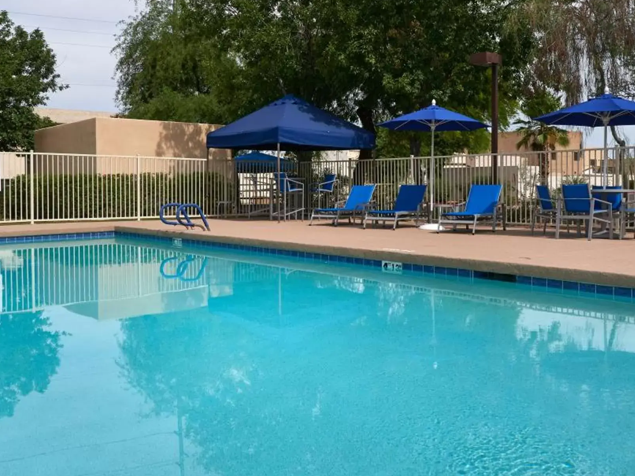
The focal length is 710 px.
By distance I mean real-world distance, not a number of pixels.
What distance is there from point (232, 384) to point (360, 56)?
1257 cm

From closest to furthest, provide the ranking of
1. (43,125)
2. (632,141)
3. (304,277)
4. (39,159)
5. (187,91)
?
(304,277)
(39,159)
(632,141)
(43,125)
(187,91)

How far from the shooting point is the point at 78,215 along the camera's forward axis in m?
14.7

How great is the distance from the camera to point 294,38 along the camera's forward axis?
54.6 ft

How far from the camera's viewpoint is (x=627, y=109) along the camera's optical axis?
941 centimetres

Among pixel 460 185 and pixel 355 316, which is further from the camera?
pixel 460 185

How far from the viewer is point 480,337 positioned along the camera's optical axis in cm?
521

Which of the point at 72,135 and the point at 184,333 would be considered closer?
the point at 184,333

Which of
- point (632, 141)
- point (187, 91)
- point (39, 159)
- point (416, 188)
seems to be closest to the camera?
point (416, 188)

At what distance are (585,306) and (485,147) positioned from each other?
2006 centimetres

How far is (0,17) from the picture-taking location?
20.8m

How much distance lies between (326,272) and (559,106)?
1318 cm

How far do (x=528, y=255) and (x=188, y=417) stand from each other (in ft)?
17.4

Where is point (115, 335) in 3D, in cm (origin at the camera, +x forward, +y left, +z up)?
(544, 153, -73)

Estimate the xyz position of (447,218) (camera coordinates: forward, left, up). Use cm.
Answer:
(1226, -225, 35)

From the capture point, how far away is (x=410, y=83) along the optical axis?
1517 centimetres

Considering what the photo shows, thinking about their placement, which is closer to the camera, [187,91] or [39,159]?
[39,159]

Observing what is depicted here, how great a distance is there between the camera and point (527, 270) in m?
7.05

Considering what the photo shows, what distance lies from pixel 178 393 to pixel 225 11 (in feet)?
48.1

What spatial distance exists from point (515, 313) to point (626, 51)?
41.5 ft

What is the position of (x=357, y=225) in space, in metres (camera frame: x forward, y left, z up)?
(13.45, -0.76, 0.26)

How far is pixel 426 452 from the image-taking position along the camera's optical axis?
305cm

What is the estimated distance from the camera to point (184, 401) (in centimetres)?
378
